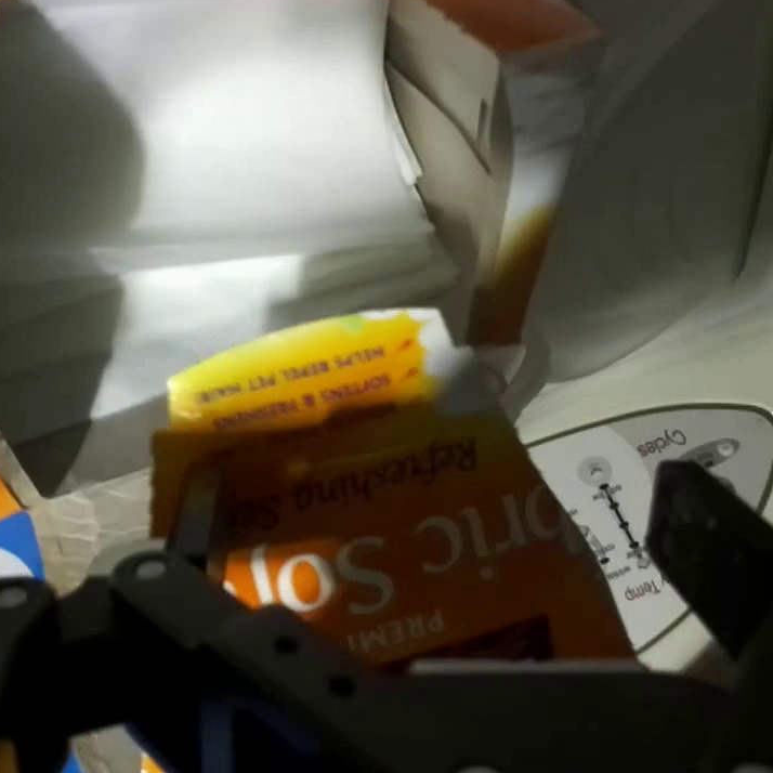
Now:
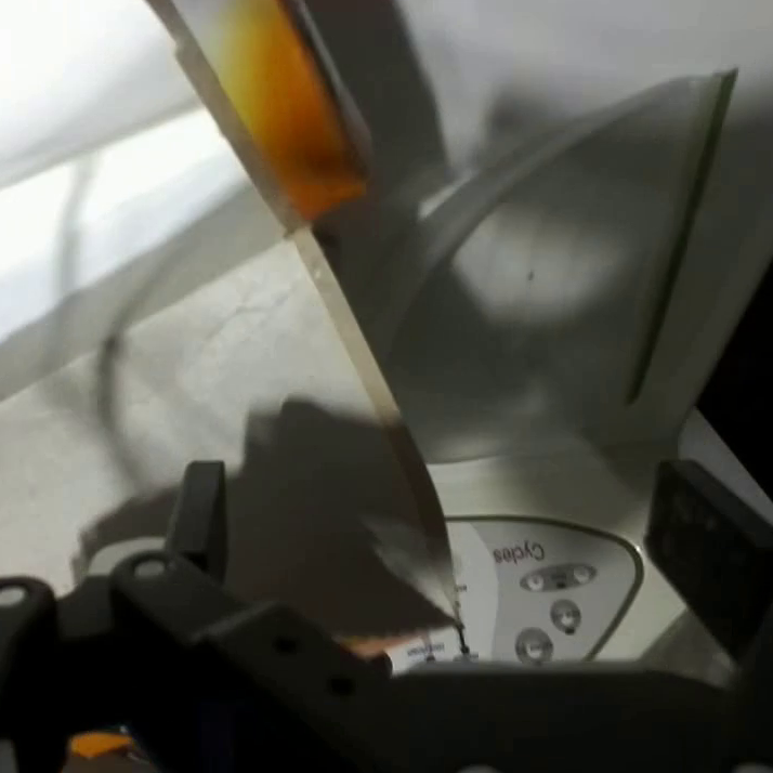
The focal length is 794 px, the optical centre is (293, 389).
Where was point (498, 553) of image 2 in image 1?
[641, 448]
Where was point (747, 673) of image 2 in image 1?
on the gripper
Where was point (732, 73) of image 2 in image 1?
out of view
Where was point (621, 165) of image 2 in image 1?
[723, 48]
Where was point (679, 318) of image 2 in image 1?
out of view
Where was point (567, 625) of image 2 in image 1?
hidden
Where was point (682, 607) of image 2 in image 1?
out of view
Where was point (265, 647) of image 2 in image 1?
on the gripper
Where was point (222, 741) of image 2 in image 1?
on the gripper
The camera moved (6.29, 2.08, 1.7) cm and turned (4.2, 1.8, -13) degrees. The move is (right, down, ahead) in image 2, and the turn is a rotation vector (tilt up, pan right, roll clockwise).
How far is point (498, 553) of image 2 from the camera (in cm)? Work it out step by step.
Match in image 1: (641, 448)
Lens distortion: small
Without the rotation = (641, 448) rotated by (-4.2, -1.8, 13) degrees = (587, 580)
Disparity in x = 587 − 498 = 89 px
Pixels from centre = 587 − 293 = 294 px
Depth = (focal length × move right − pixels from centre × move ahead) / disparity = (794 × 6.29 − 294 × 1.7) / 89 = (4994.26 − 499.8) / 89 = 4494.46 / 89 = 50.5 cm
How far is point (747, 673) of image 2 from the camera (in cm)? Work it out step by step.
Match in image 1: it moves with the camera, so can't triangulate
Depth ≈ 8.7 cm
